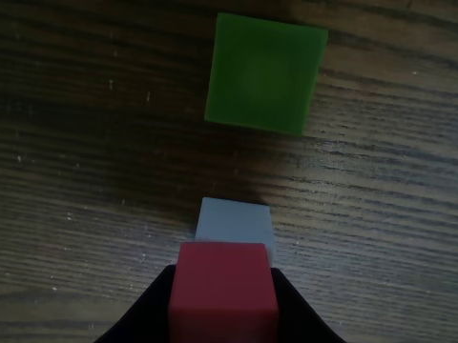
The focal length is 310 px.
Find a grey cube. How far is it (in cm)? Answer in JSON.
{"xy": [237, 229], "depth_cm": 10.6}
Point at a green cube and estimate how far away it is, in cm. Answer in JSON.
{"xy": [265, 70], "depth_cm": 7.5}
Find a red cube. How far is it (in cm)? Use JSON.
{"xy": [224, 284], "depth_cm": 7.8}
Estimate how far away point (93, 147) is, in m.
0.12
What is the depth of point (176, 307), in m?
0.07
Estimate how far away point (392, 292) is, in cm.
13.5
